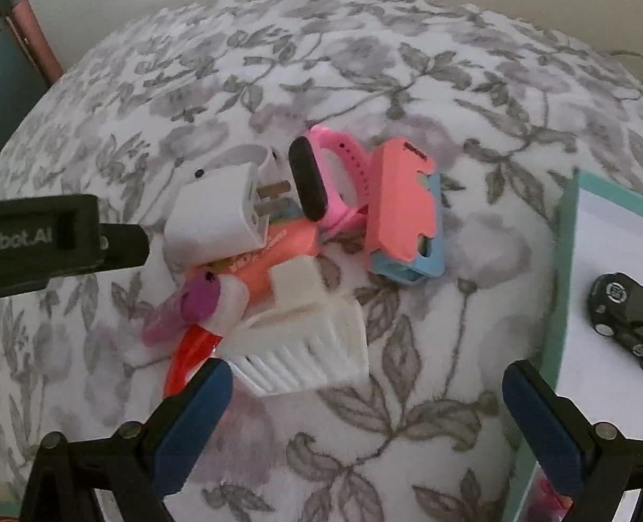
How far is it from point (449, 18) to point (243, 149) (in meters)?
0.28

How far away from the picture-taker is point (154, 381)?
0.16 metres

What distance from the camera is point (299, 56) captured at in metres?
0.26

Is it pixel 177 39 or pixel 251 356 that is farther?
pixel 177 39

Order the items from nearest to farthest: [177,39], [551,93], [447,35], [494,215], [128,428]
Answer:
[128,428], [494,215], [551,93], [447,35], [177,39]

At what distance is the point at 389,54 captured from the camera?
23.8 centimetres

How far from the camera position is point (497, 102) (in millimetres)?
196

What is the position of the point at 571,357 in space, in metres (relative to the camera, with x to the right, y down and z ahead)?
(0.119, 0.047, 0.119)

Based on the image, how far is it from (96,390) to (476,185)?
0.865ft

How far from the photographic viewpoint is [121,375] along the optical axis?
0.526 feet

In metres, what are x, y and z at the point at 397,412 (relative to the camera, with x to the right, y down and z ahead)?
(0.032, 0.067, 0.131)

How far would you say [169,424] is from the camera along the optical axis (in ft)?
0.24

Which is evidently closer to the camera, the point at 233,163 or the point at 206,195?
the point at 206,195

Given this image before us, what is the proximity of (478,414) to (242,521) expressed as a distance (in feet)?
0.41

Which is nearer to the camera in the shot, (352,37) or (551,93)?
(551,93)

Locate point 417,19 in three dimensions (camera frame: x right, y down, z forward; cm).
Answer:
(9.2, -25.9, 26.8)

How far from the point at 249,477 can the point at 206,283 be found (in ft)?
0.31

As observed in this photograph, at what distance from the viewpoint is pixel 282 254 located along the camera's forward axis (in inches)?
5.96

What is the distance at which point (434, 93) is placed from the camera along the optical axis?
0.21 m

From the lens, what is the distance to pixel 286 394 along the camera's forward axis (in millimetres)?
143

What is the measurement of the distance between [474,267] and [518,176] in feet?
0.23

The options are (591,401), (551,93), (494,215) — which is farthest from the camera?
(551,93)

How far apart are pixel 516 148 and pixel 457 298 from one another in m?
0.11
